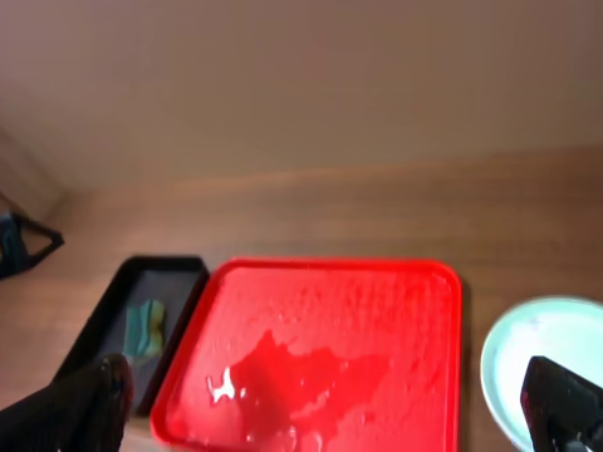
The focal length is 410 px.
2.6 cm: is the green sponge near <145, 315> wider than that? yes
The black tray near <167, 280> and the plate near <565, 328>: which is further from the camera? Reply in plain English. The black tray, it's more distant.
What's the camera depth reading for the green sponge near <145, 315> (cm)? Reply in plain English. 65.5 cm or so.
